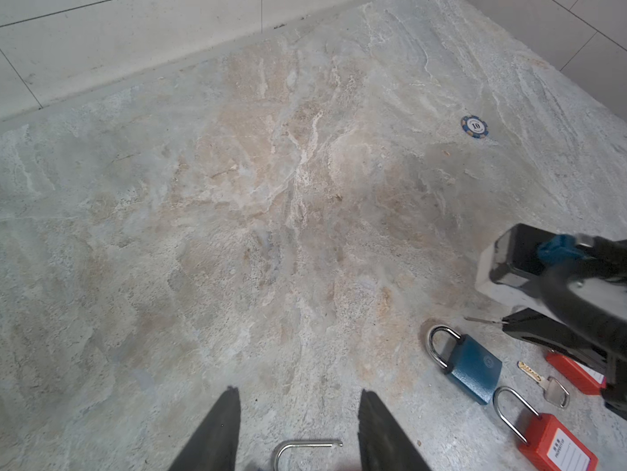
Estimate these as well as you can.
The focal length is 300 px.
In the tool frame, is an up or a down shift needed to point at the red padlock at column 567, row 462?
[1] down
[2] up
1
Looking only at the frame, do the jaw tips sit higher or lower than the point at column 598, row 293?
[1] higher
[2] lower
2
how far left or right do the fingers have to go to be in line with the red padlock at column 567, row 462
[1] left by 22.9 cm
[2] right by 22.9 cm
2
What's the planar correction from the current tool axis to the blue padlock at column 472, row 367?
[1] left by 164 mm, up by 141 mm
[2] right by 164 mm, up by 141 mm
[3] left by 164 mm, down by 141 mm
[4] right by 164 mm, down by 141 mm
4
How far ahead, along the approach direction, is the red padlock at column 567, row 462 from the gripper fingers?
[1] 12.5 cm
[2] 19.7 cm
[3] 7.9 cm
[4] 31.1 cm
3
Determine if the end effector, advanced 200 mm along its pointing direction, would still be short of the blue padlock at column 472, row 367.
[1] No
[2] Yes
1
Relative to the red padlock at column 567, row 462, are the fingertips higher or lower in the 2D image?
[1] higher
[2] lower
1
